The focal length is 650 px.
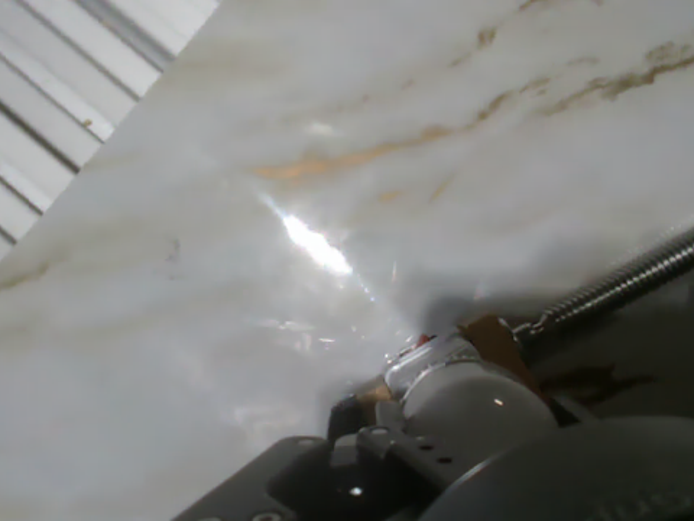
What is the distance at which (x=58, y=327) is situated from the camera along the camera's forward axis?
1.037 ft

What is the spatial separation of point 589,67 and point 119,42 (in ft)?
0.746

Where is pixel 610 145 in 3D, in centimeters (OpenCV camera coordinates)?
(12.6, -5.5, 31.1)

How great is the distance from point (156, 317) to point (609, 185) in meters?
0.225

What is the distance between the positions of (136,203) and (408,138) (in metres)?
0.134

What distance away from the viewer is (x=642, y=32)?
0.313 m

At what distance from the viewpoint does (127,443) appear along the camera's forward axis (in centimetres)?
31.2

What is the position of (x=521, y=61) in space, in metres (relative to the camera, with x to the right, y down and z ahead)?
(0.084, -0.096, 0.314)

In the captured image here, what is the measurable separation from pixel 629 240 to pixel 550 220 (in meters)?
0.039

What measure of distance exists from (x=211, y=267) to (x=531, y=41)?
7.40 inches

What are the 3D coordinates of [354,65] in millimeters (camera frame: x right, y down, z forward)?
(4, -94, 316)

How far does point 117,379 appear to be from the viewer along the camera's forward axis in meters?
0.314

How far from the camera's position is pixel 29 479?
1.027ft

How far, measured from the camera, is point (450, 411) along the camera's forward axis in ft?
0.633

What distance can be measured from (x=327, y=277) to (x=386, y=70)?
10.4cm

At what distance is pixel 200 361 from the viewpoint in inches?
12.33

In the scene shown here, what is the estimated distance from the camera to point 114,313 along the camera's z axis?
1.035 feet

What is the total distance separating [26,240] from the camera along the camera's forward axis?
12.55 inches
